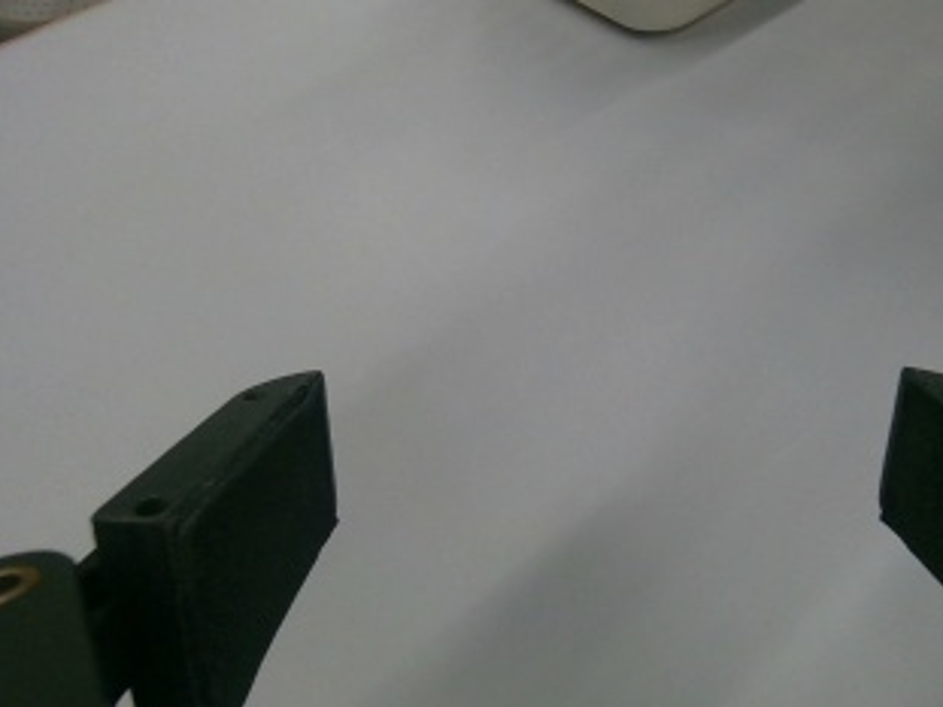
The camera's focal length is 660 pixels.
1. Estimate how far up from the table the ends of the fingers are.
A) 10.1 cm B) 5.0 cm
B)
